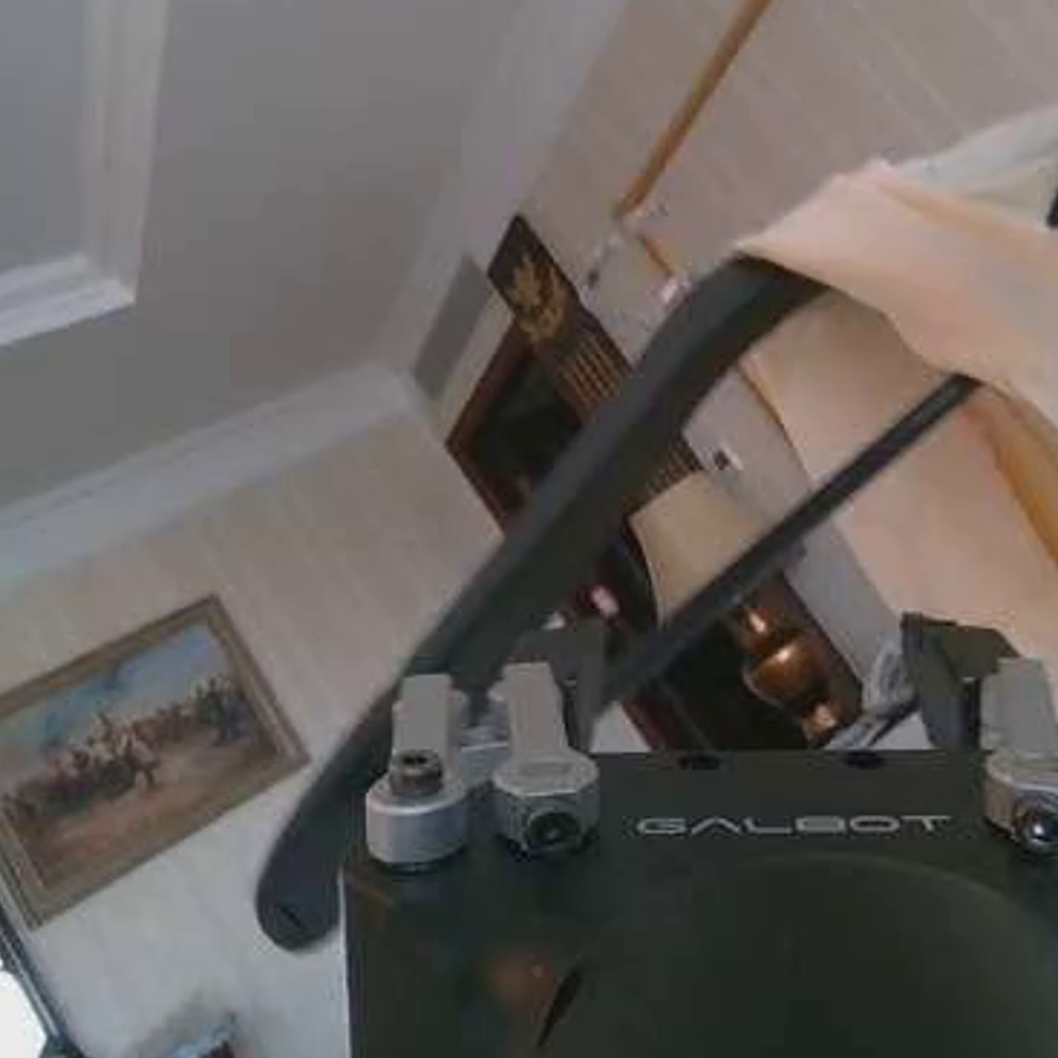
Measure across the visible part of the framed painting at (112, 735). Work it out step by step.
Actual span ≈ 60.9 cm
Opposite edges: (72, 661), (170, 844)
Span in pixels = √((170 − 72)² + (844 − 661)²) = 208 px
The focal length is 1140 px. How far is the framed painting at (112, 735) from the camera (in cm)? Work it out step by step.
Depth = focal length × actual span / span in pixels = 1140 × 60.9 / 208 = 333.8 cm
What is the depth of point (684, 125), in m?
2.711
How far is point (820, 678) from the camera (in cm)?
277.6
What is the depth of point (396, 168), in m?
3.182
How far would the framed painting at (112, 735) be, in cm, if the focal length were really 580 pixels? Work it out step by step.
Depth = focal length × actual span / span in pixels = 580 × 60.9 / 208 = 169.8 cm
